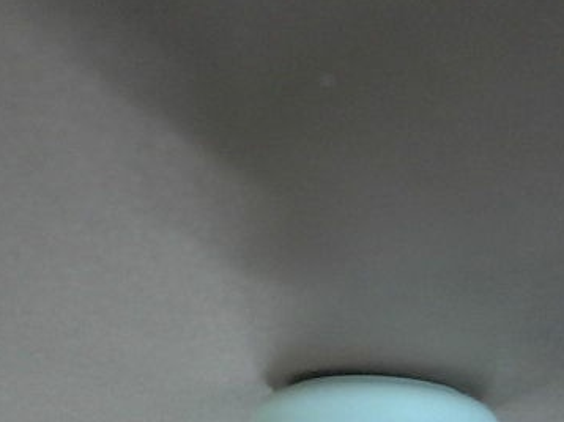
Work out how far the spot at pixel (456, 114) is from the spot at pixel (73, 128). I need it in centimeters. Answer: It comes to 4.4 centimeters.
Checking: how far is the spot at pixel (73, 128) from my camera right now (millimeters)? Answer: Close to 87 millimeters.
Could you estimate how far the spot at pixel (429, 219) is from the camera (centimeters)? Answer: 9.5 centimeters.
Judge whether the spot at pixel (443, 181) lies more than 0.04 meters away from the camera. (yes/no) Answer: Yes.
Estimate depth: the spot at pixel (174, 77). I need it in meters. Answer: It's 0.076 meters away.
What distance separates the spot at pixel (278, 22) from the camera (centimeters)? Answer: 6.7 centimeters, roughly.
